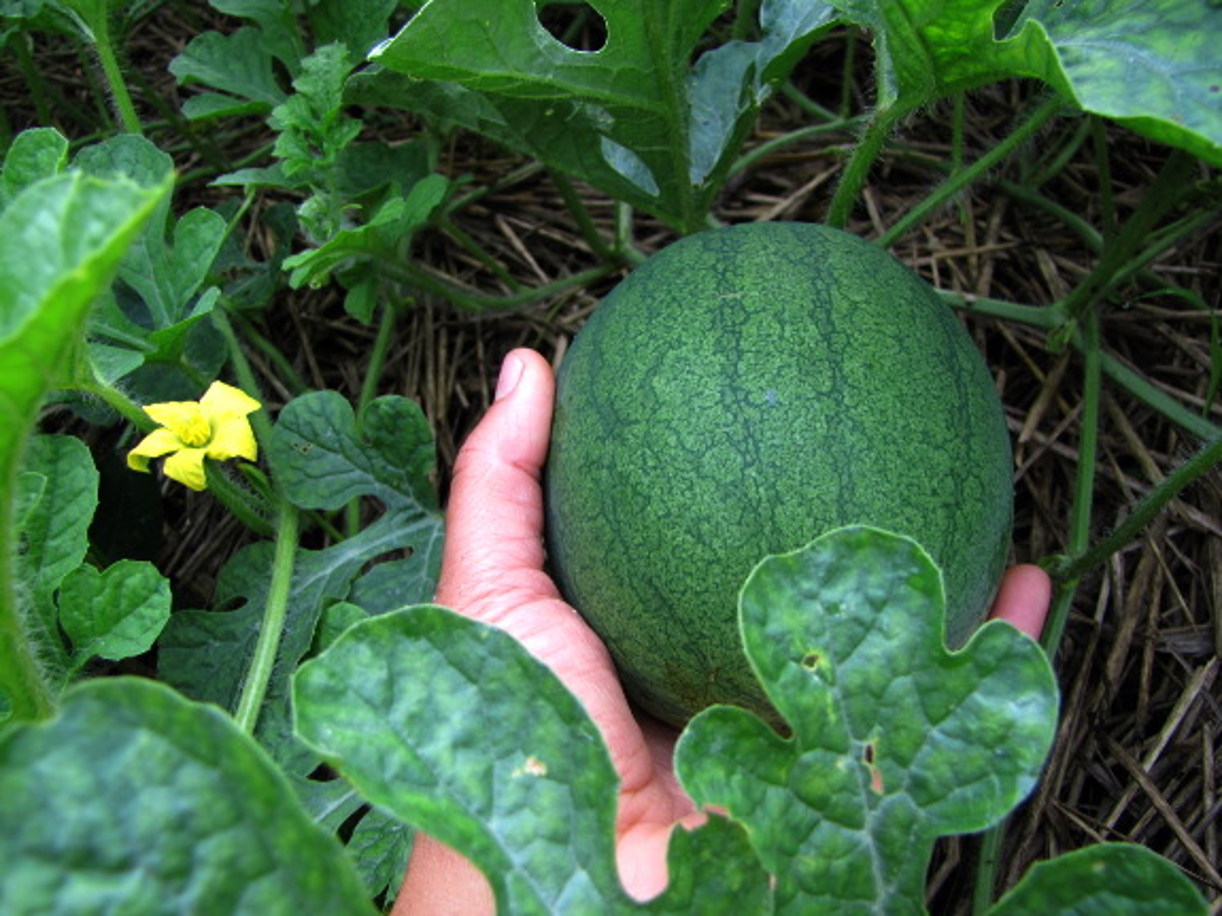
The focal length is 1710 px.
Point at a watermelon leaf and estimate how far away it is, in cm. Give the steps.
Pixel: (317, 574)
Opposite edges: (202, 698), (415, 409)
Apparent span = √((415 - 202)² + (698 - 409)²) = 359 px
Actual span ≈ 10.1 cm
Depth = focal length · actual span / apparent span = 1710 · 10.1 / 359 = 48.1 cm
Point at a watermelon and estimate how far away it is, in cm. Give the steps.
Pixel: (761, 445)
Opposite edges: (557, 581), (953, 313)
Apparent span = √((953 - 557)² + (581 - 313)²) = 478 px
Actual span ≈ 11.8 cm
Depth = focal length · actual span / apparent span = 1710 · 11.8 / 478 = 42.2 cm
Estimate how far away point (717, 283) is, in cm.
43.8
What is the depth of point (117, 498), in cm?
53.1
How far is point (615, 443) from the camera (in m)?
0.431
